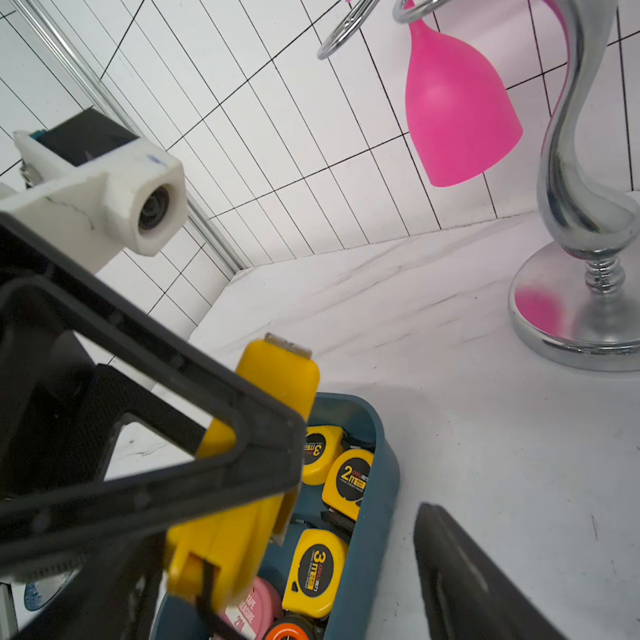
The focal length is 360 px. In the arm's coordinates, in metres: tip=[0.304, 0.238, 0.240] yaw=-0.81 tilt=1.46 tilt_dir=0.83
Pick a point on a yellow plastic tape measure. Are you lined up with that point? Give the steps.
Yellow plastic tape measure: pixel (323, 445)
Where the gripper would land if lowered straight down: (291, 524)
Offset right in the image: about -0.085 m (measured parallel to the ground, though from here the point appears right of the landing spot)
Offset up in the image: about 0.182 m
Image right, in the arm's axes = (cos(yaw), sin(yaw)) = (cos(-0.81), sin(-0.81)) = (0.689, -0.724)
Image up, in the arm's axes = (-sin(yaw), cos(yaw)) = (0.724, 0.689)
Move = offset right * image right + offset up * image up = -0.085 * (0.689, -0.724) + 0.182 * (0.724, 0.689) = (0.073, 0.187) m
Goal = tip + move = (0.304, 0.238) + (0.073, 0.187) = (0.377, 0.425) m
Distance to move = sqrt(0.073^2 + 0.187^2) = 0.201 m
Lined up (within 0.02 m)? 0.201 >= 0.02, so no
